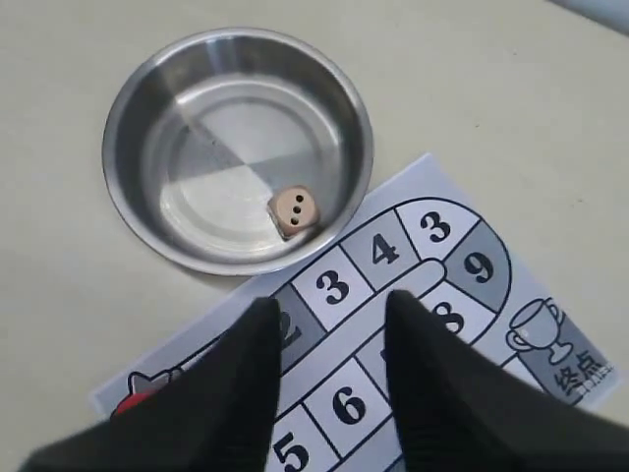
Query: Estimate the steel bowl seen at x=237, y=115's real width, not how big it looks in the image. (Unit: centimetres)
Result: About 17.7 centimetres, judging by the image.
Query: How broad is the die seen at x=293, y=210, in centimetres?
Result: Approximately 3.1 centimetres.
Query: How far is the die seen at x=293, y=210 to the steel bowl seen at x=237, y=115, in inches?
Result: About 3.8 inches, straight-line.
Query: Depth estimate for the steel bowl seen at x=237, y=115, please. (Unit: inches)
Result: 14.6 inches.
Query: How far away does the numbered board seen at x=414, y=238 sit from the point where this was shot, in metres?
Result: It's about 0.358 metres away.
